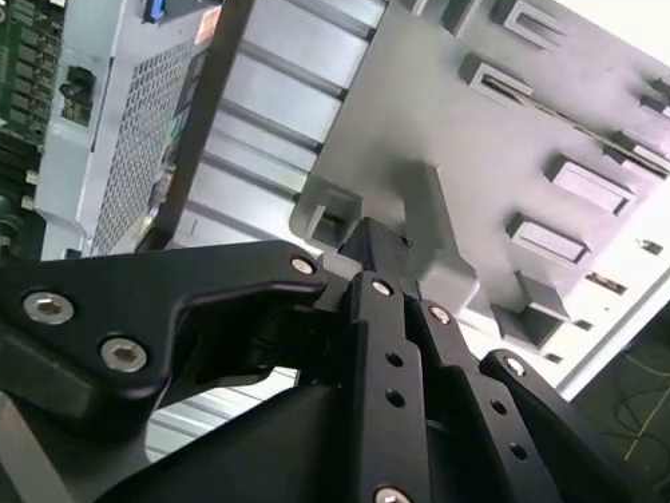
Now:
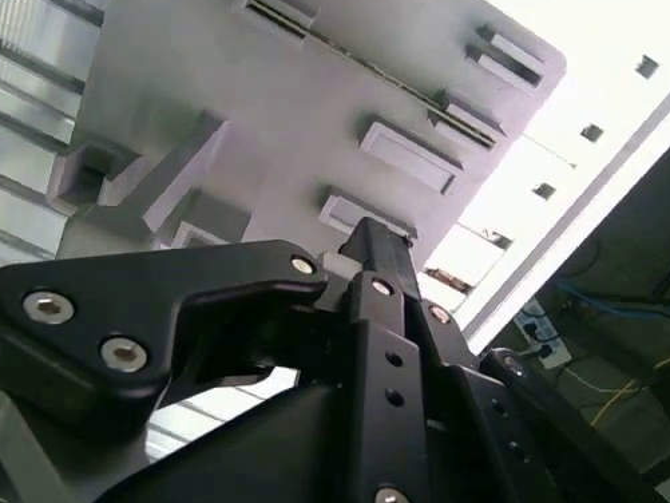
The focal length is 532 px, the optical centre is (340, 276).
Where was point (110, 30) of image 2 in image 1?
[352, 102]
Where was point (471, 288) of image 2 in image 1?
[624, 289]
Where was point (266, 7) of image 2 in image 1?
[498, 82]
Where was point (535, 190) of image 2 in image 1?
out of view
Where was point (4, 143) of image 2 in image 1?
[247, 195]
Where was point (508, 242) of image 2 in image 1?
[659, 249]
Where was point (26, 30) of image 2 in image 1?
[281, 106]
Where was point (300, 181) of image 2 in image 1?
[494, 211]
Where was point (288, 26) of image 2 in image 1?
[510, 94]
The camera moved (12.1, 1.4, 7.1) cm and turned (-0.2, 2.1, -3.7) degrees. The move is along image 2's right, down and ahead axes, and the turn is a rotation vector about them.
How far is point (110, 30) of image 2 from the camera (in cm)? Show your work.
In image 1: (352, 102)
Lens distortion: small
Without the rotation = (352, 102) rotated by (0.2, -2.1, 3.7) degrees = (344, 101)
Shift in x = 344 - 110 = 234 px
Pixels from centre = 344 - 340 = 4 px
Depth = (focal length * move right - pixels from centre * move ahead) / shift = (532 * 12.1 - 4 * 7.1) / 234 = (6437.2 - 28.4) / 234 = 6408.8 / 234 = 27.4 cm
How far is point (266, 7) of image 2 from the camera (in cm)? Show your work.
In image 1: (498, 82)
Lens distortion: small
Without the rotation = (498, 82) rotated by (0.2, -2.1, 3.7) degrees = (489, 92)
Shift in x = 489 - 266 = 223 px
Pixels from centre = 489 - 340 = 149 px
Depth = (focal length * move right - pixels from centre * move ahead) / shift = (532 * 12.1 - 149 * 7.1) / 223 = (6437.2 - 1057.9) / 223 = 5379.3 / 223 = 24.1 cm
